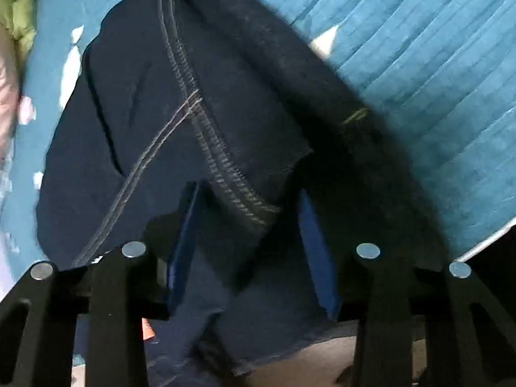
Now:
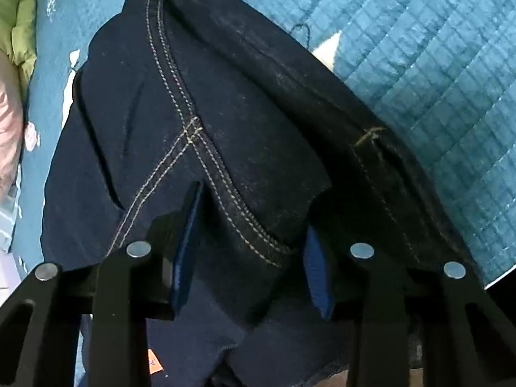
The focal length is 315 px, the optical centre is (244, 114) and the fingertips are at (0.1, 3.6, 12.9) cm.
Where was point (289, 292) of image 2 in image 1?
[274, 254]
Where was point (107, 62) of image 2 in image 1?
[117, 39]
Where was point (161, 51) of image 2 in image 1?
[170, 31]
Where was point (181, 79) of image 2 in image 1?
[187, 56]
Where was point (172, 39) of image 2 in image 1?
[181, 21]
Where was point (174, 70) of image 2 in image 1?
[181, 49]
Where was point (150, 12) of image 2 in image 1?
out of view
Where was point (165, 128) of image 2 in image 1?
[168, 100]
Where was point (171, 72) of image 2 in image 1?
[177, 51]
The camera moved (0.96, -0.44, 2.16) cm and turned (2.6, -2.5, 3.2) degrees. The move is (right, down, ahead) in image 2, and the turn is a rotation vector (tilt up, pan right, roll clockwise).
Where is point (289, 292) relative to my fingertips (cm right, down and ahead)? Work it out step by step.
In image 1: (274, 254)
Lens distortion: too large to triangulate
Depth ≈ 12.3 cm
Right of the camera ≈ 2.0 cm
Down from the camera ≈ 7.9 cm
From the fingertips = (right, down, depth) − fingertips = (2.0, 7.9, 12.3) − (0.1, 3.6, 12.9) = (1.9, 4.3, -0.6) cm
Between the fingers? no
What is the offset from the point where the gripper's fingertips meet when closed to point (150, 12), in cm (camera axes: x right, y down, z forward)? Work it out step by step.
In image 1: out of view, so can't triangulate
Depth ≈ 16.2 cm
Right of the camera ≈ -5.2 cm
Down from the camera ≈ -5.6 cm
From the fingertips = (right, down, depth) − fingertips = (-5.2, -5.6, 16.2) − (0.1, 3.6, 12.9) = (-5.3, -9.2, 3.3) cm
Between the fingers? no
